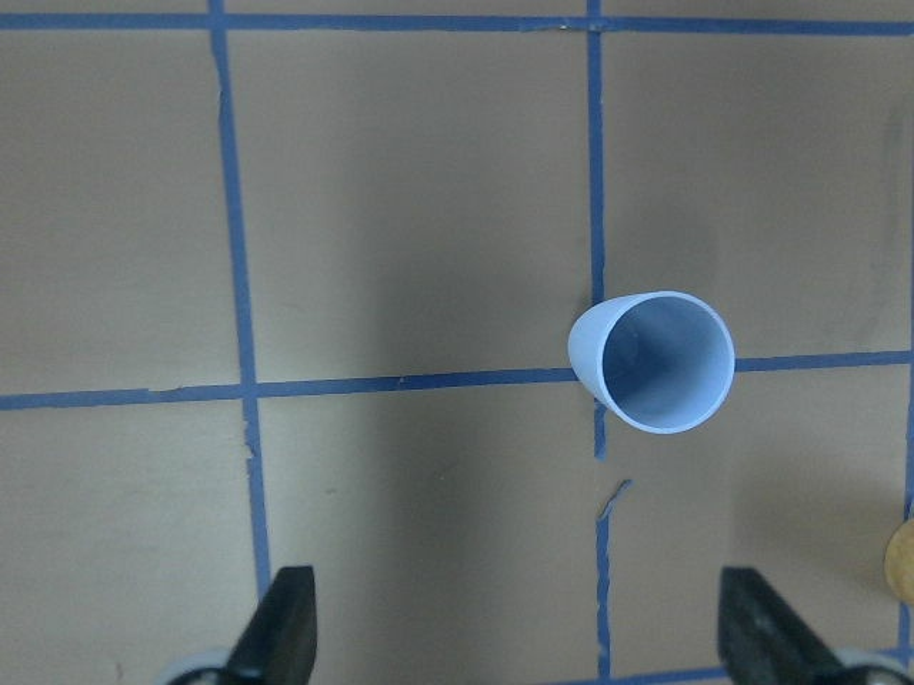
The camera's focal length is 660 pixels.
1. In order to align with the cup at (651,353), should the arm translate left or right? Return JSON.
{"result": "right"}
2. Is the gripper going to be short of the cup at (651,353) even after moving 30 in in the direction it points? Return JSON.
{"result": false}
